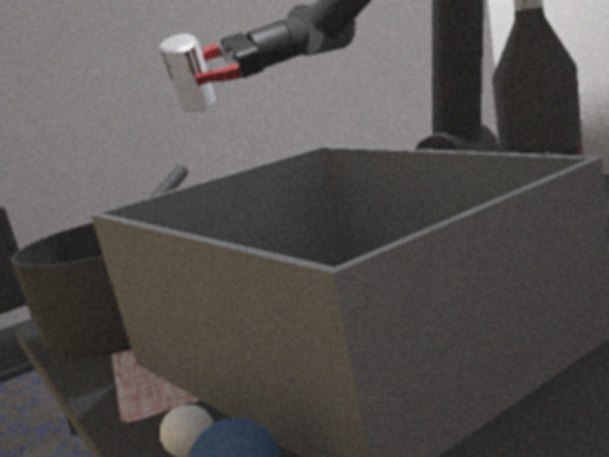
depth of the can at 184,72
(Unit: centimetres)
135.8 centimetres.
the depth at the ball at 183,429 in centimetres?
59.5 centimetres.
i need the depth for the surface at 173,184
(Unit: centimetres)
111.8 centimetres.
Which is nearest the camera out of the surface at 173,241 and the surface at 323,149?
The surface at 173,241.
Is the surface at 225,198 more than 100 centimetres from where the picture was taken?
No.
